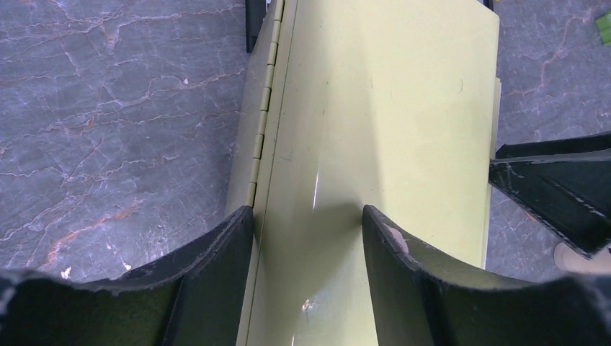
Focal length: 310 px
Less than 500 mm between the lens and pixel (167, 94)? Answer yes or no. Yes
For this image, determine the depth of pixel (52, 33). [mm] Approximately 277 mm
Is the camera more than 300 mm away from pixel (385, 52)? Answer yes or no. No
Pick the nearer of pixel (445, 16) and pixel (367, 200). Pixel (367, 200)
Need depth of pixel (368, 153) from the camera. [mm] Approximately 154 mm
